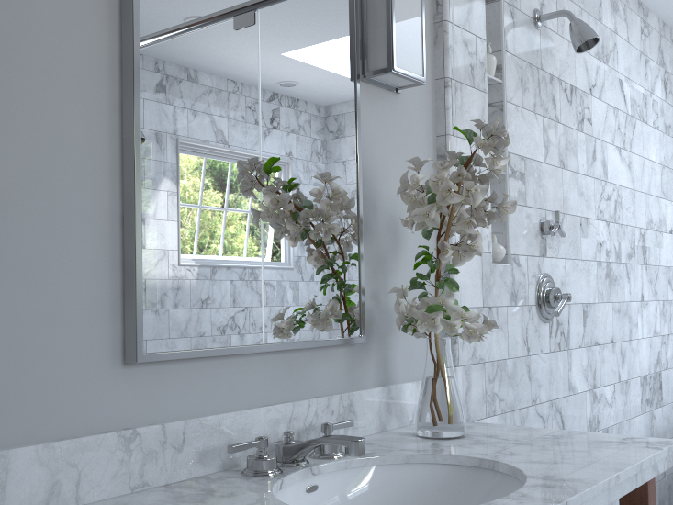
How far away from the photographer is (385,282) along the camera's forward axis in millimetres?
2075

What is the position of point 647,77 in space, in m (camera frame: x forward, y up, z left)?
(6.46, 1.36, -2.41)

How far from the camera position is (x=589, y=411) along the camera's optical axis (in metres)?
5.00

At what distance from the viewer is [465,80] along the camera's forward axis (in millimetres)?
5919

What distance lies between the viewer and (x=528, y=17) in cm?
616

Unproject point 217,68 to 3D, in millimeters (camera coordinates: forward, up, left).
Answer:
(1590, 360, 234)

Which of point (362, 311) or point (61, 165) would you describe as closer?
point (61, 165)

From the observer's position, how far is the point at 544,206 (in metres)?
5.52

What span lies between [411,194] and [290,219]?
33cm

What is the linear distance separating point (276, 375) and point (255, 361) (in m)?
0.07

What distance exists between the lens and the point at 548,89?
5.95 m

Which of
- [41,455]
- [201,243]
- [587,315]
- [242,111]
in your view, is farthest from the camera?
[587,315]

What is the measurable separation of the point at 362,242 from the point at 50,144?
0.85 meters

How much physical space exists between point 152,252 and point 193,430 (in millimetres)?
341

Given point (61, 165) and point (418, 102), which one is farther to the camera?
point (418, 102)

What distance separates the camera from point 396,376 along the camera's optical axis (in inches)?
82.4

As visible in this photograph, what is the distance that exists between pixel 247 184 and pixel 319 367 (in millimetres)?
467

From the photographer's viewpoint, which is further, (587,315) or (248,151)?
(587,315)

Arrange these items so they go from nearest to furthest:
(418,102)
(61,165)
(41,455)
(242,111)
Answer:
(41,455) < (61,165) < (242,111) < (418,102)

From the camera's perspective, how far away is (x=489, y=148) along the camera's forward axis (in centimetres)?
173

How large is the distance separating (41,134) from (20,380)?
1.29ft

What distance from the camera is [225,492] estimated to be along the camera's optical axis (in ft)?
4.52

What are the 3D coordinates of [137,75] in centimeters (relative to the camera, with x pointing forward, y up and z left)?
(142, 31, 35)
